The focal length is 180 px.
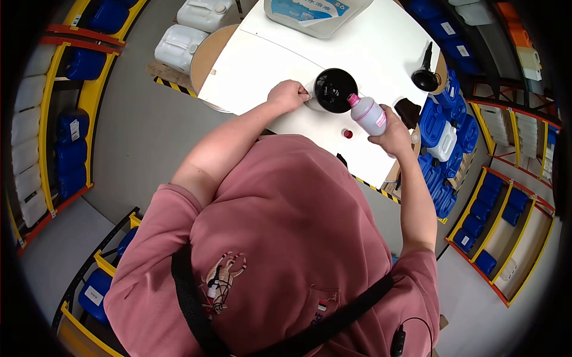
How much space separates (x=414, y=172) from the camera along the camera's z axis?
0.346m

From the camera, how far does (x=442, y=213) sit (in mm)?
1280

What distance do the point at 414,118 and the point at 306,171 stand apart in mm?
770

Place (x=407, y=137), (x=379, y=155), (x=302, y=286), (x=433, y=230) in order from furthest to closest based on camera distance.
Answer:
(x=379, y=155) > (x=407, y=137) > (x=433, y=230) > (x=302, y=286)

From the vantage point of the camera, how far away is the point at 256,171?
0.274 metres

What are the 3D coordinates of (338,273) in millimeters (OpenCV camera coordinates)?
(53, 104, 168)

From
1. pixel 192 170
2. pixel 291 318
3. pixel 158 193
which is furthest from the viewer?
pixel 192 170

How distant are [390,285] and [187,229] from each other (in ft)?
0.876

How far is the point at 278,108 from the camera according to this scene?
0.388m

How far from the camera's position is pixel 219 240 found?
6.14 inches

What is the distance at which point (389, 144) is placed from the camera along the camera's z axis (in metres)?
0.399

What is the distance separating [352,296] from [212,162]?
0.270 meters

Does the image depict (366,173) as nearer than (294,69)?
No

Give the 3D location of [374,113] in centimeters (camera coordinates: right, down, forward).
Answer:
(22.0, -15.7, 41.0)

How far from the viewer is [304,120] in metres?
0.672

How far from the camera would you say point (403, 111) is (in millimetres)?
662

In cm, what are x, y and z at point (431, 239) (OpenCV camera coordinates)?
(32.0, 14.4, 29.6)

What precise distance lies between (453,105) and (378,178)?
980 mm

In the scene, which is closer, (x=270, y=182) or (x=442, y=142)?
(x=270, y=182)

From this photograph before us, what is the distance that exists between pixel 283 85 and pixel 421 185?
40.3 cm

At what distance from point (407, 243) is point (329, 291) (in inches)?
11.72

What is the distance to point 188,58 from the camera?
63.1 cm

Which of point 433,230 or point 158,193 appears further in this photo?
point 433,230
